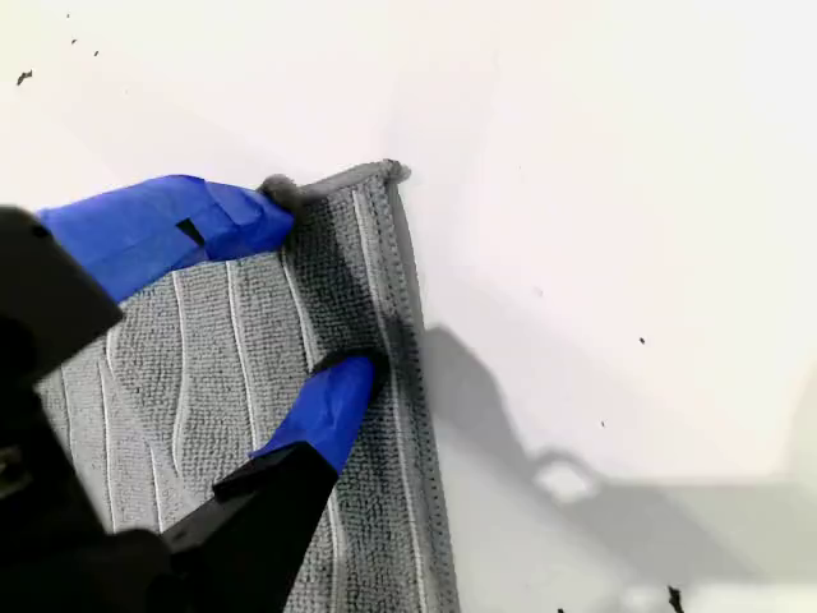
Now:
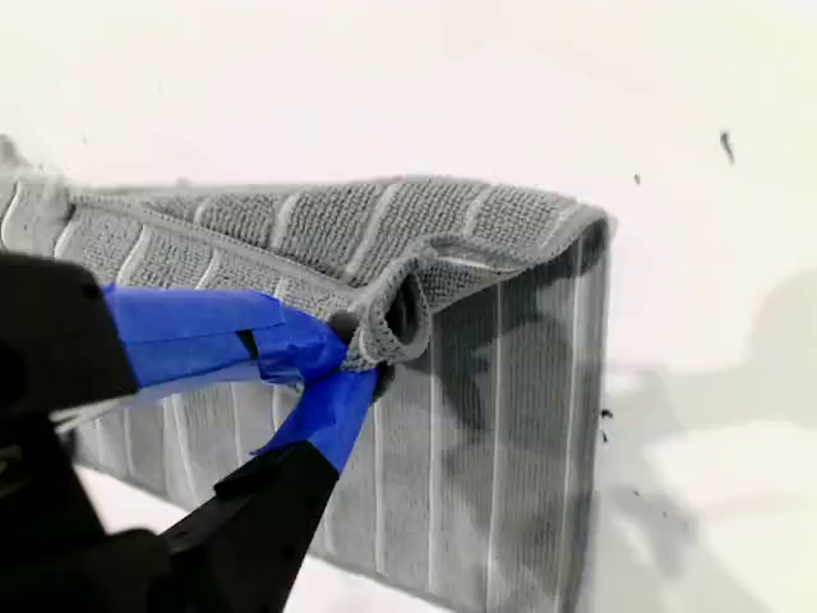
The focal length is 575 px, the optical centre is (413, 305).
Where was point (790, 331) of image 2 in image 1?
out of view
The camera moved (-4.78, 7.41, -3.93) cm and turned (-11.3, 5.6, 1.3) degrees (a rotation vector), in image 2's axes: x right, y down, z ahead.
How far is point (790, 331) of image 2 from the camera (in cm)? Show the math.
Same point in image 1: out of view, so can't triangulate
Depth by eye: about 15.0 cm
